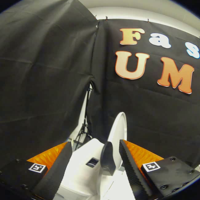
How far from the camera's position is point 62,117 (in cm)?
93.2

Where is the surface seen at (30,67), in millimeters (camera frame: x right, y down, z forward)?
(-455, -249, 520)

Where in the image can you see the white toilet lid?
(118,129)

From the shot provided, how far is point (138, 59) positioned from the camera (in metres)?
0.877

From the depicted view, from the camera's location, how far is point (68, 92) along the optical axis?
92.0 cm

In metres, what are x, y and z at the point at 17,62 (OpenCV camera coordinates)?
(-0.497, -0.265, 0.416)

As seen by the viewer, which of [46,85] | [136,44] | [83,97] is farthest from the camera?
[83,97]

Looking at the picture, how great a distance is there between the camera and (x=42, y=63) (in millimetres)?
594

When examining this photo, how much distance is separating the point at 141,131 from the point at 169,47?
1049mm

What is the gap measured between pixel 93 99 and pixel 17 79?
0.851 m

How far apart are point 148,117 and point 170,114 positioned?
23.0 centimetres

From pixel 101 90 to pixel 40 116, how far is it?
71.7 cm

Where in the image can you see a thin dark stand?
(83, 132)

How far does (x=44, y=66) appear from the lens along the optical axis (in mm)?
621

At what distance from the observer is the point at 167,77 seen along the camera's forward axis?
29.99 inches

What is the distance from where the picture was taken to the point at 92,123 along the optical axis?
1.246 metres

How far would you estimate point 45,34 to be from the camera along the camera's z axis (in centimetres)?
50.1

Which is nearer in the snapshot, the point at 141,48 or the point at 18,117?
the point at 18,117

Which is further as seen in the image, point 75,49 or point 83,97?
point 83,97
